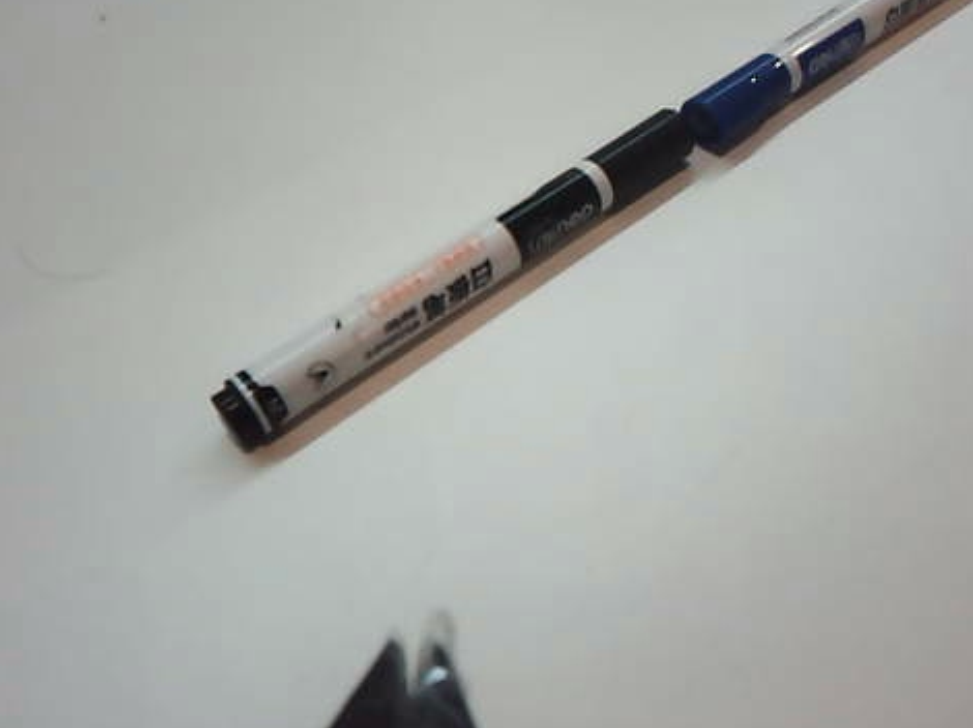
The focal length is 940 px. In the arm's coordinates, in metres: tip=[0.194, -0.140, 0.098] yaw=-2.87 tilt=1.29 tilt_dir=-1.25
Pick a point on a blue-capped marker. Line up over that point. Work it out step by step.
Blue-capped marker: at (851, 15)
Where the gripper would land: below the image
Offset right in the image ≈ 0.101 m
Offset up in the image ≈ 0.219 m
Image right, in the arm's axes = (cos(yaw), sin(yaw)) = (cos(-2.87), sin(-2.87)) = (-0.963, -0.268)
Image up, in the arm's axes = (-sin(yaw), cos(yaw)) = (0.268, -0.963)
Move = offset right × image right + offset up × image up = 0.101 × (-0.963, -0.268) + 0.219 × (0.268, -0.963) = (-0.039, -0.238) m
Target = tip + move = (0.194, -0.140) + (-0.039, -0.238) = (0.155, -0.378) m
Distance to move = √((-0.039)² + (-0.238)²) = 0.241 m
Lined up before the move (within 0.02 m)? 0.241 ≥ 0.02, so no
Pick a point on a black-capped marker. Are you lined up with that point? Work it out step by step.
Black-capped marker: at (456, 280)
Where the gripper would land: below the image
Offset right in the image ≈ -0.012 m
Offset up in the image ≈ 0.123 m
Image right, in the arm's axes = (cos(yaw), sin(yaw)) = (cos(-2.87), sin(-2.87)) = (-0.963, -0.268)
Image up, in the arm's axes = (-sin(yaw), cos(yaw)) = (0.268, -0.963)
Move = offset right × image right + offset up × image up = -0.012 × (-0.963, -0.268) + 0.123 × (0.268, -0.963) = (0.045, -0.115) m
Target = tip + move = (0.194, -0.140) + (0.045, -0.115) = (0.239, -0.255) m
Distance to move = √(0.045² + (-0.115)²) = 0.123 m
Lined up (within 0.02 m)? 0.123 ≥ 0.02, so no
